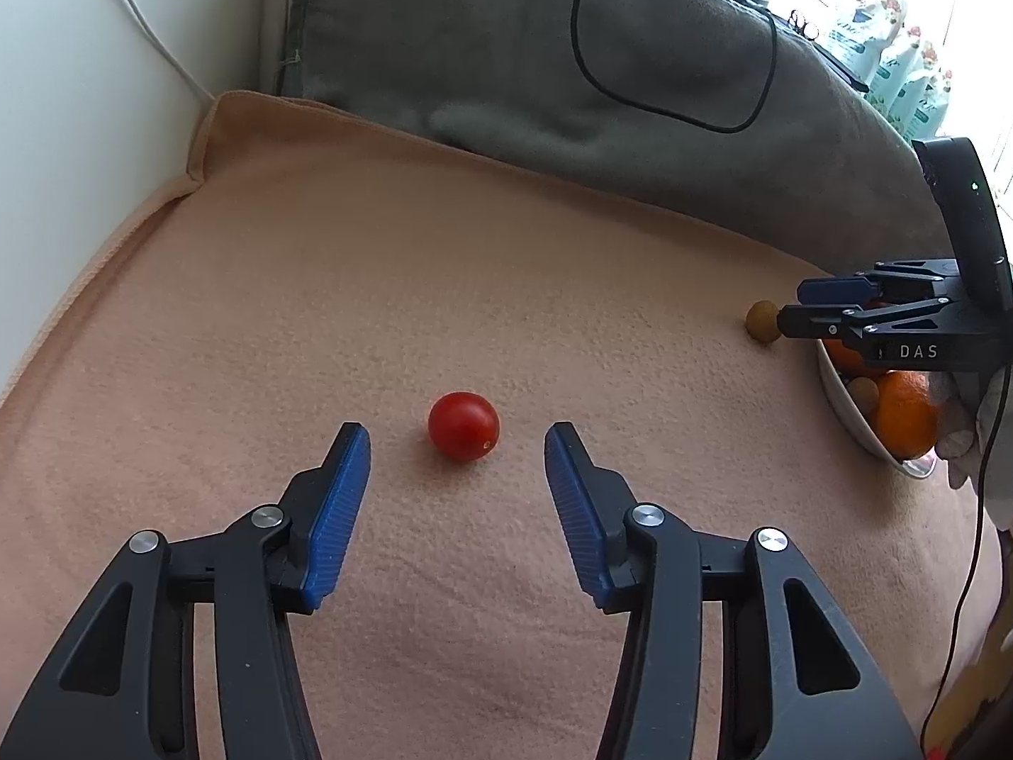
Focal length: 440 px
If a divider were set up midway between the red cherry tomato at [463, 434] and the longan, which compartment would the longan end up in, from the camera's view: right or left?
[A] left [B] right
B
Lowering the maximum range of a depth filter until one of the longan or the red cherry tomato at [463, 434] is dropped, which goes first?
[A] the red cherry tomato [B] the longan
B
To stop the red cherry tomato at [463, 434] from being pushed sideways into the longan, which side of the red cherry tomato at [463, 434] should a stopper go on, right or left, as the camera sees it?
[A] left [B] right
B
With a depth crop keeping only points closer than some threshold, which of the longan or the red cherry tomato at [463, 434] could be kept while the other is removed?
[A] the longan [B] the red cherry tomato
B
